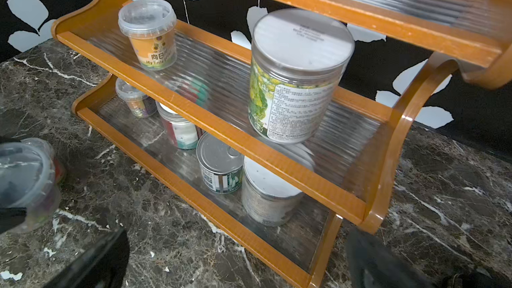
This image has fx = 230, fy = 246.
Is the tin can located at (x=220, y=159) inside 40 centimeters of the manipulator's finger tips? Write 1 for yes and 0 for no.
1
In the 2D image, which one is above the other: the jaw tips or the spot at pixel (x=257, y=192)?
the spot at pixel (x=257, y=192)
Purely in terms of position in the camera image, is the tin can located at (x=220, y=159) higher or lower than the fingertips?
higher
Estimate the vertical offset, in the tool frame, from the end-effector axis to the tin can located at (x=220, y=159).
down: 11.2 centimeters
